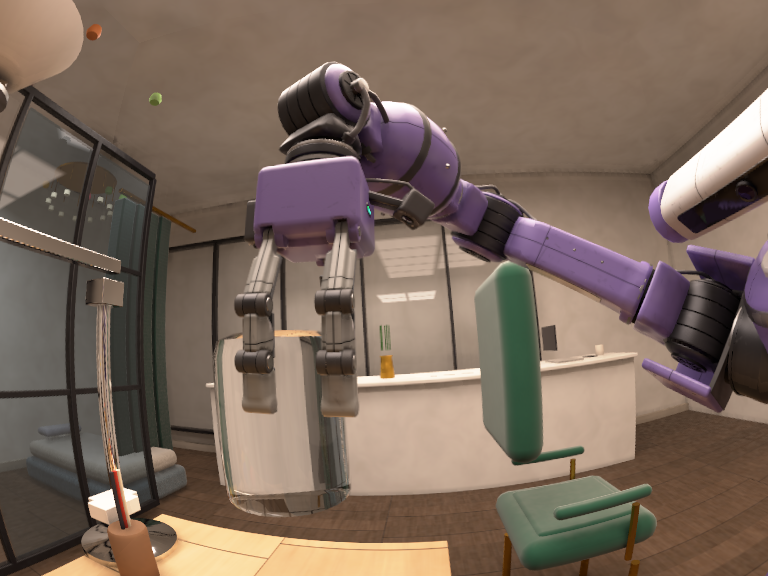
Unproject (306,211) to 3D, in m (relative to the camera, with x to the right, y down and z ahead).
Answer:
(-0.053, -0.053, 0.242)

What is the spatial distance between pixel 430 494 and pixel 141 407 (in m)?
2.356

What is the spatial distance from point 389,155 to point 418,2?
2170 mm

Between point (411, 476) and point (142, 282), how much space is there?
2612 millimetres

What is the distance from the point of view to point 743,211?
0.221 metres

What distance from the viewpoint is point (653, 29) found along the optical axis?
1.642 m

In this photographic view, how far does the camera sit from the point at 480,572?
1.420 metres

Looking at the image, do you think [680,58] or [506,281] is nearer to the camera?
[506,281]

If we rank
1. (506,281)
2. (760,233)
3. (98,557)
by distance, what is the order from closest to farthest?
1. (98,557)
2. (506,281)
3. (760,233)

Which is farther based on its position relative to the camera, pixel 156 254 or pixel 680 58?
pixel 156 254

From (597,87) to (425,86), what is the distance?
154.1 centimetres

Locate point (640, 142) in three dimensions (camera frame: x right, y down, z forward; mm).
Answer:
(2970, -1685, 3227)

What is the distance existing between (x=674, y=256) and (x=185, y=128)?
5803 millimetres

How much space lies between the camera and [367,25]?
1931 mm

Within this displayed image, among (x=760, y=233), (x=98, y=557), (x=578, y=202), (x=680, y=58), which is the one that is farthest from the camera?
(x=578, y=202)

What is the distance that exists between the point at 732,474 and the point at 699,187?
9.562ft

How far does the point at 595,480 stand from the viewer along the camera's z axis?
1200mm

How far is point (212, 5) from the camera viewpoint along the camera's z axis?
1.554 meters

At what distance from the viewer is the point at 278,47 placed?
203.8cm

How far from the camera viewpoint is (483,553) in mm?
1607

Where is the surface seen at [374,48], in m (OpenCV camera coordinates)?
(-0.066, -1.674, 2.153)

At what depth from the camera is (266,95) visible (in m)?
2.535

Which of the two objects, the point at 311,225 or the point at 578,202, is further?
the point at 578,202
